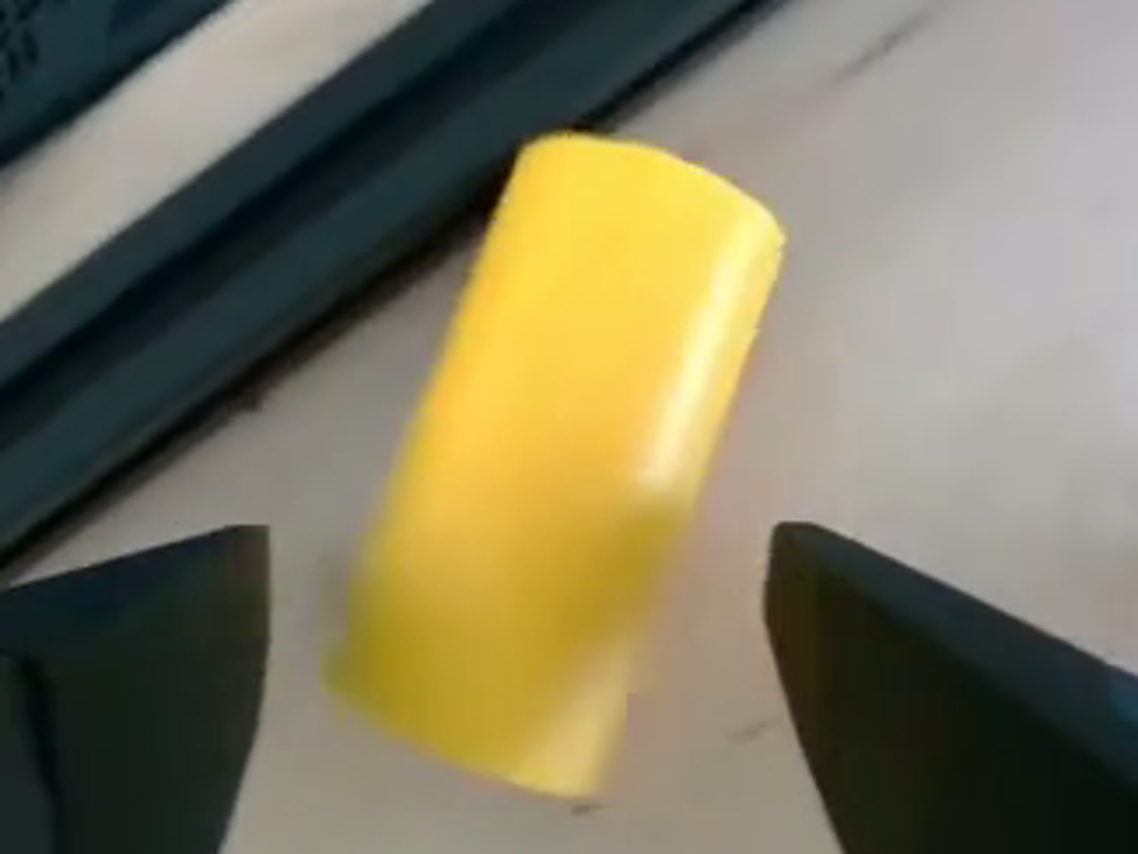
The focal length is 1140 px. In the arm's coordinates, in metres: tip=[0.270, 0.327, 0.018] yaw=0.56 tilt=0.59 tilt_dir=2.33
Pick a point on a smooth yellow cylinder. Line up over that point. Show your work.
Smooth yellow cylinder: pixel (554, 460)
Spot straight below the gripper: (519, 580)
Error right in the image ≈ 0.003 m
Error up in the image ≈ 0.011 m
Image right, in the arm's axes = (cos(yaw), sin(yaw)) = (cos(0.56), sin(0.56)) = (0.847, 0.531)
Image up, in the arm's axes = (-sin(yaw), cos(yaw)) = (-0.531, 0.847)
Move = error right × image right + error up × image up = 0.003 × (0.847, 0.531) + 0.011 × (-0.531, 0.847) = (-0.003, 0.011) m
Target = tip + move = (0.270, 0.327) + (-0.003, 0.011) = (0.267, 0.338) m
Distance to move = √((-0.003)² + 0.011²) = 0.011 m
Already lined up (within 0.02 m)? 0.011 < 0.02, so yes
